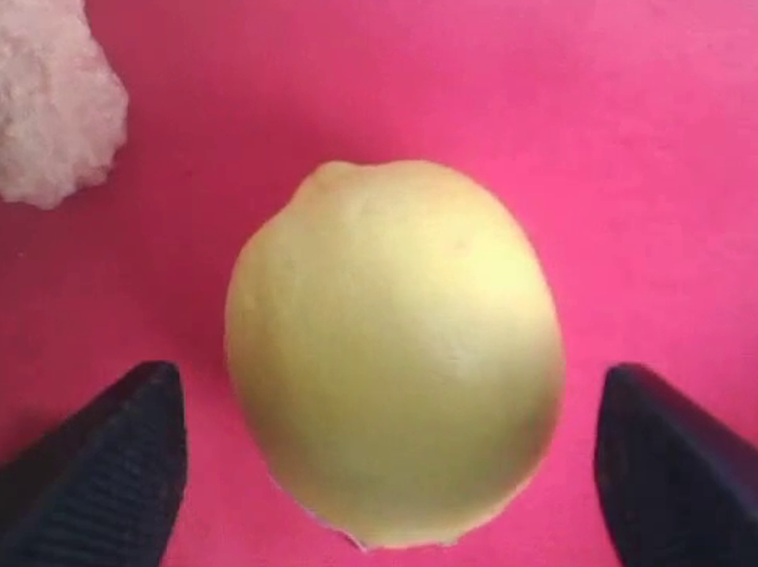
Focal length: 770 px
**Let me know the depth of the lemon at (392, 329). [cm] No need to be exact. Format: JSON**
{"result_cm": 11}

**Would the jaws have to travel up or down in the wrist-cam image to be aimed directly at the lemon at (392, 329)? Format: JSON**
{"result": "up"}

